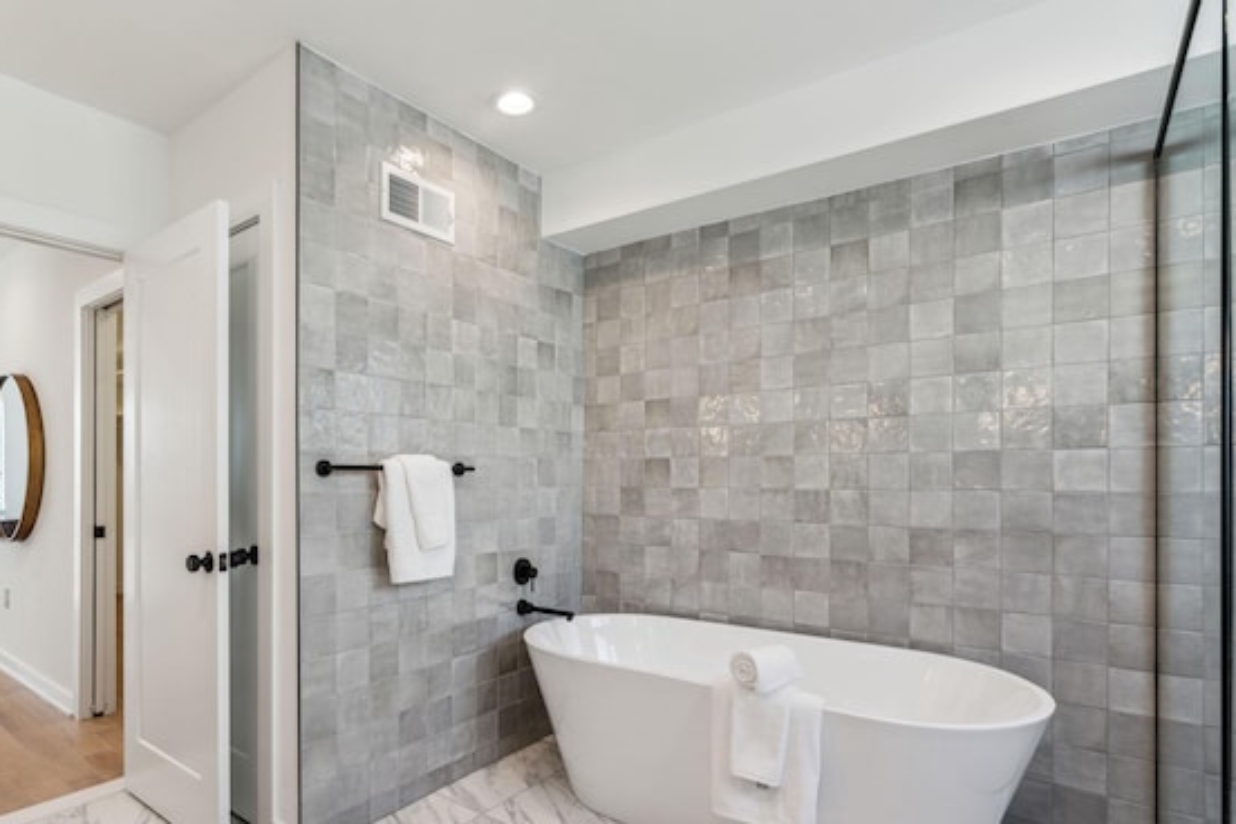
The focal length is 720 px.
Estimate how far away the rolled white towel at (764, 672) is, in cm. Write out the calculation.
Edge pixels: (729, 669), (799, 669)
Physical span: about 19.8 cm
Span in the image = 799 - 729 = 70 px
Depth = focal length * physical span / span in the image = 720 * 19.8 / 70 = 203.7 cm
